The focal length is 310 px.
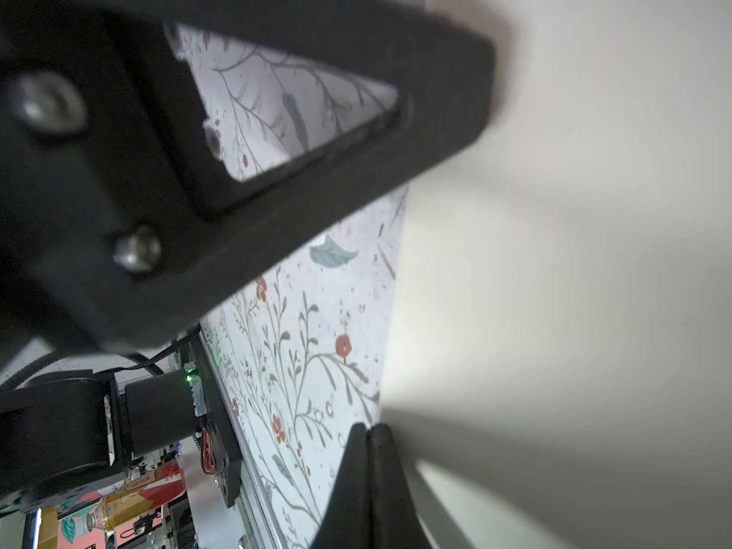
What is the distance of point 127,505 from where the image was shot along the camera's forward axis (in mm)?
663

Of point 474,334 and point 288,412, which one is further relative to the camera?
point 288,412

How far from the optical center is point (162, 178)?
56mm

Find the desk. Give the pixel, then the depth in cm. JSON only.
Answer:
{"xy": [307, 356], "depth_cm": 13.7}

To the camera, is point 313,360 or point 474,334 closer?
point 474,334

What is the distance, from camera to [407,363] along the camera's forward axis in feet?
0.28

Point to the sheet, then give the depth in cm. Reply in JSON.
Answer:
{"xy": [602, 285], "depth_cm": 4.7}

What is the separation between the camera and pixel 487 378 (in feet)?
0.22

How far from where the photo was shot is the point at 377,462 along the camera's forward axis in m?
0.08

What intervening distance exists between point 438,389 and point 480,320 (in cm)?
2.3

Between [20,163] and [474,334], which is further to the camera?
[474,334]

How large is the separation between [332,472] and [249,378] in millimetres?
105

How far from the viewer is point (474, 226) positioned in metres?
0.06

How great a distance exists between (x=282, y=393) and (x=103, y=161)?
14.2cm

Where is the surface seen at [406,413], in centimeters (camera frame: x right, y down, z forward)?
(1.2, 3.7, 8.8)

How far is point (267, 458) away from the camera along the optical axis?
0.652 ft

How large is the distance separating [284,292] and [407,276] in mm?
84

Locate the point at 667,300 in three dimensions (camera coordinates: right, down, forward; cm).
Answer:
(4.2, 0.3, 4.1)

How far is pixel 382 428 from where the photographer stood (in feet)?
0.29
